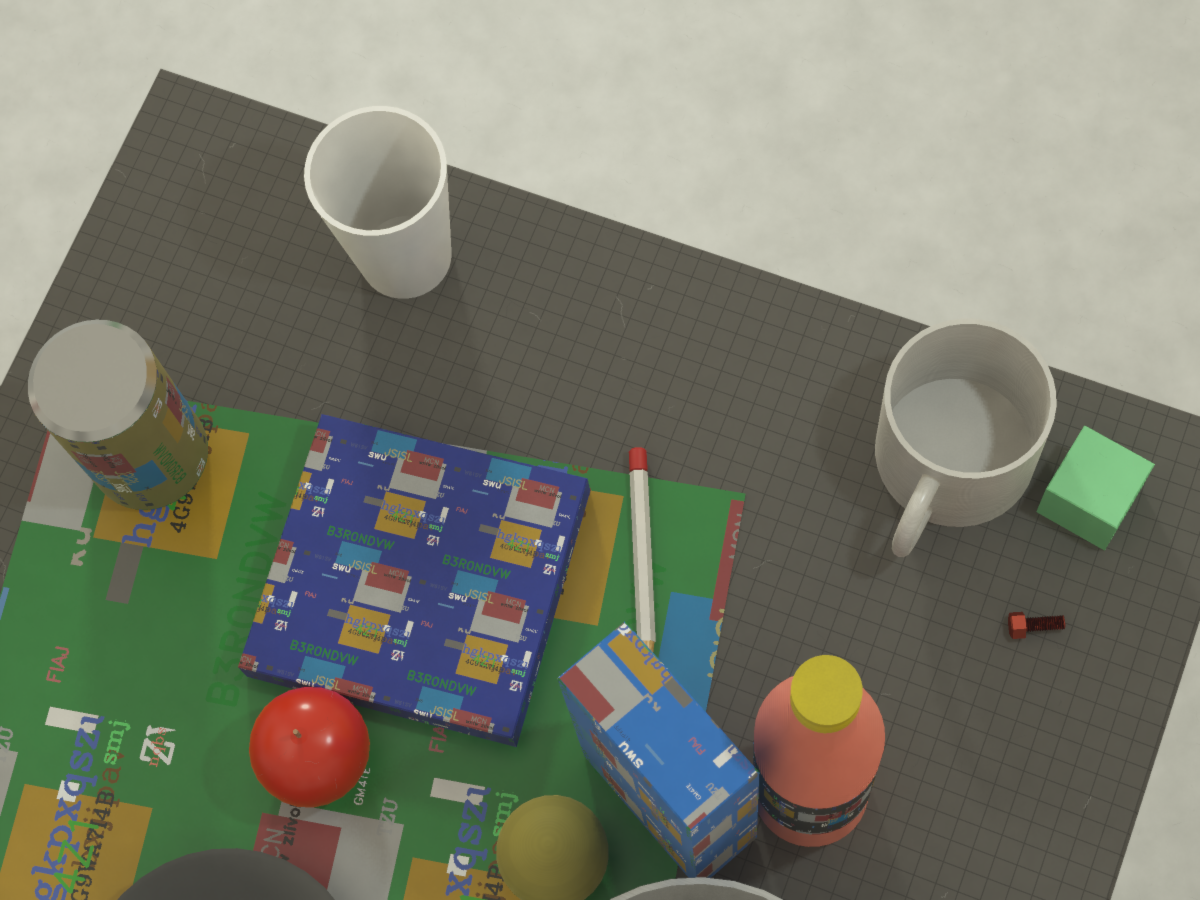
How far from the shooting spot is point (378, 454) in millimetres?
1194

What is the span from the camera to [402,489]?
1.186 meters

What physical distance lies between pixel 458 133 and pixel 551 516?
1.180 metres

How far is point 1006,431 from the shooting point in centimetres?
119.8

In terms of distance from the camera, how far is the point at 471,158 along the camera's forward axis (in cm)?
228.2

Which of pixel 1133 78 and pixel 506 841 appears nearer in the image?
pixel 506 841

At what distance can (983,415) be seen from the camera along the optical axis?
120.2cm

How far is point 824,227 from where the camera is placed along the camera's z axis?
2.233 meters

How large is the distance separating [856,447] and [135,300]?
0.417 metres

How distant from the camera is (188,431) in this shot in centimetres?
117.8

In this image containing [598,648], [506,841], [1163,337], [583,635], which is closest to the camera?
[598,648]

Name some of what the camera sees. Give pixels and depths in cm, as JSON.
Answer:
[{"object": "cup", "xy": [384, 191], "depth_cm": 123.5}, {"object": "bolt", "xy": [1032, 624], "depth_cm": 115.7}]

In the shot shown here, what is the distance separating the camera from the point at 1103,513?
1.141 meters

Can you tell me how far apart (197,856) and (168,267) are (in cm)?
34.2

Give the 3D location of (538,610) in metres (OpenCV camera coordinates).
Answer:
(-0.032, 0.084, 1.160)

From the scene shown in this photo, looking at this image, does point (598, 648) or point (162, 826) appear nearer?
point (598, 648)

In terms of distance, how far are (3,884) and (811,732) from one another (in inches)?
18.31

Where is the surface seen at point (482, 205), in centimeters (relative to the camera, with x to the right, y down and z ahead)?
(-6.7, -14.0, 126.5)
